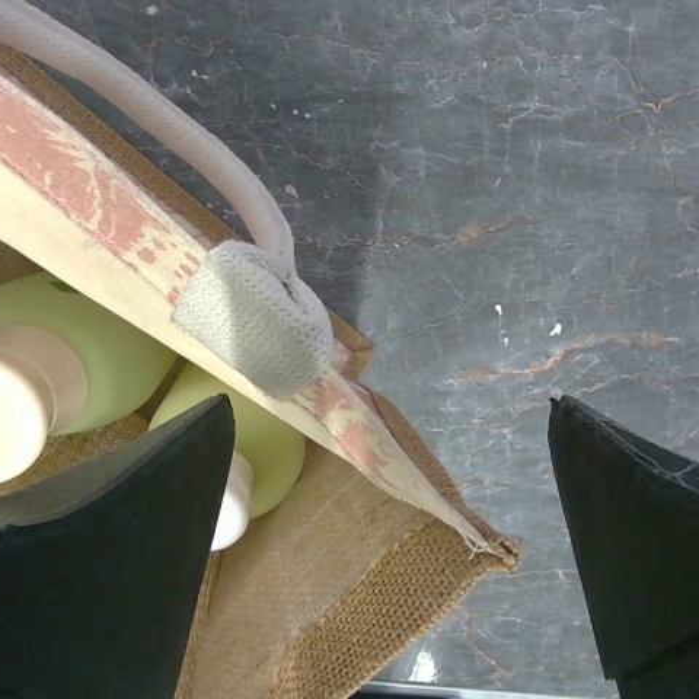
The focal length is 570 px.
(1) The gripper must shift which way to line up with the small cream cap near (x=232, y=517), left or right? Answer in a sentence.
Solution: The side of the gripper that the small cream cap near (x=232, y=517) is on is the left.
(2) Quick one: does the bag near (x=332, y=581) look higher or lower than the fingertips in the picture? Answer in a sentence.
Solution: In the picture, the bag near (x=332, y=581) appears lower than the fingertips.
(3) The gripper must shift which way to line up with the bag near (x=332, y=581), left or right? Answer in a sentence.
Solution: The side of the gripper that the bag near (x=332, y=581) is on is the left.
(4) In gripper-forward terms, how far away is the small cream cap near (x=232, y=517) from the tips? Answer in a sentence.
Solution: Only counting the approach direction, the small cream cap near (x=232, y=517) is forward of the fingertip plane by 1.0 centimetres.
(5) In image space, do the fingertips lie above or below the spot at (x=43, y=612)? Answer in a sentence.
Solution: In the image, the fingertips are above the spot at (x=43, y=612).
